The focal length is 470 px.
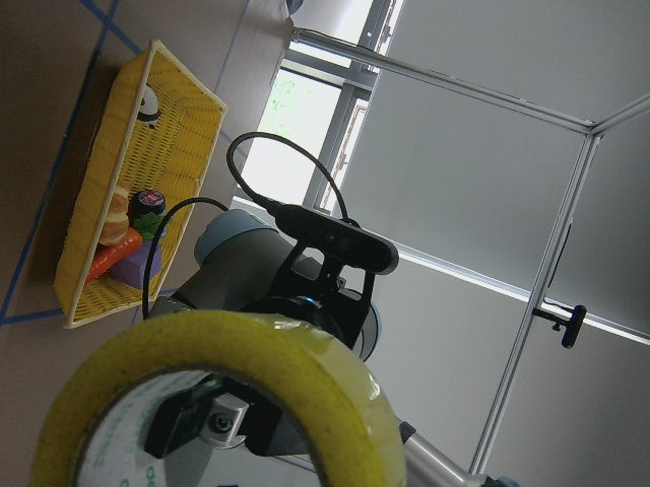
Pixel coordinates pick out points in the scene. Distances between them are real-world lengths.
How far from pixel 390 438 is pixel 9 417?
74.7 cm

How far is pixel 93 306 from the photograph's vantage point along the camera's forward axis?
71.8 cm

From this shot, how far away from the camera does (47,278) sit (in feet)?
2.137

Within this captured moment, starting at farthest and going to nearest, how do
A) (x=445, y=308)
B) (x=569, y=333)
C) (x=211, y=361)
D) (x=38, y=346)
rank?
(x=445, y=308) > (x=569, y=333) > (x=38, y=346) > (x=211, y=361)

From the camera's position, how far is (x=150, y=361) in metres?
0.136

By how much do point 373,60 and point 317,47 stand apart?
0.555 feet

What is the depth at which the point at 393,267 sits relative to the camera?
0.328 meters

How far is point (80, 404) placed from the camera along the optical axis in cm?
14.1

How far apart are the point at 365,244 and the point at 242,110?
3.170 ft

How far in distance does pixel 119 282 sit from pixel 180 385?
2.333 feet

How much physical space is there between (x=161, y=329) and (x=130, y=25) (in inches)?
24.94

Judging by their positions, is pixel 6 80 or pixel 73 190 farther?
pixel 73 190

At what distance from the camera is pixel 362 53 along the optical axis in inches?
53.85

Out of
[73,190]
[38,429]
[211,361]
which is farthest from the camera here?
[38,429]

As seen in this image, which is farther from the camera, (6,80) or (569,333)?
(569,333)

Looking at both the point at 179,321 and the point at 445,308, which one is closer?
the point at 179,321

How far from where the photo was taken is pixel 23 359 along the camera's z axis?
66.4cm

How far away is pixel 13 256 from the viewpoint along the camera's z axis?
57.3 cm

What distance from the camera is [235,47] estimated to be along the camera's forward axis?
1.010m

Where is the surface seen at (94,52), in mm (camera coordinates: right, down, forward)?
(-287, -241, 586)

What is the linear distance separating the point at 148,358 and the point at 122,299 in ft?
2.348

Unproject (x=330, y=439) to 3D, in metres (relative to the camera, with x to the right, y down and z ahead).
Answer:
(0.001, 0.049, 0.119)

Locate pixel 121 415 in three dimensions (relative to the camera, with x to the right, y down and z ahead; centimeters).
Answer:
(-6.4, 5.4, 14.9)
